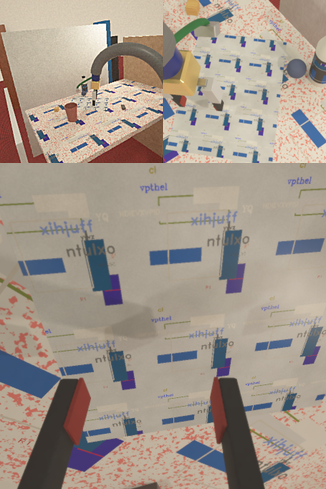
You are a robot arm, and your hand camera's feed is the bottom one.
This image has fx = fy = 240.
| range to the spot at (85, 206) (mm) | 107 |
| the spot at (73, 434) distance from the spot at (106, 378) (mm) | 56 |
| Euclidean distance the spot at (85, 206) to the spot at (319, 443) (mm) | 318 |
